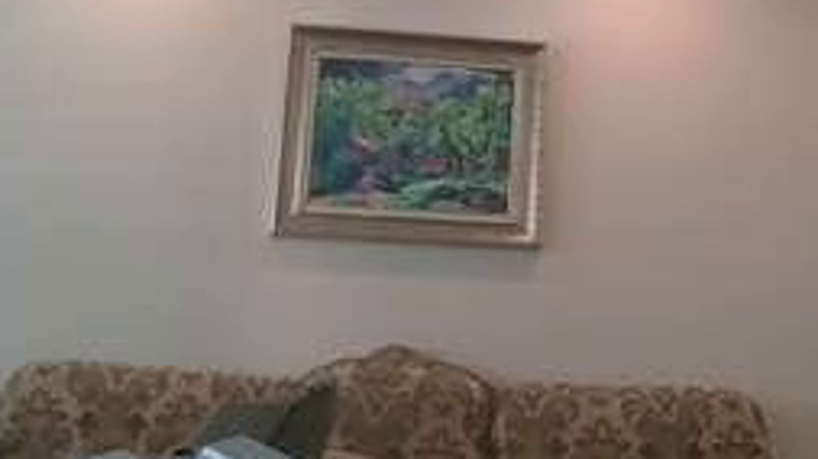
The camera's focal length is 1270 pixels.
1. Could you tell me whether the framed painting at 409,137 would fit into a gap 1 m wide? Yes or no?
yes
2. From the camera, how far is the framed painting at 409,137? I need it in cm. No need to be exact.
Somewhere near 382 cm.
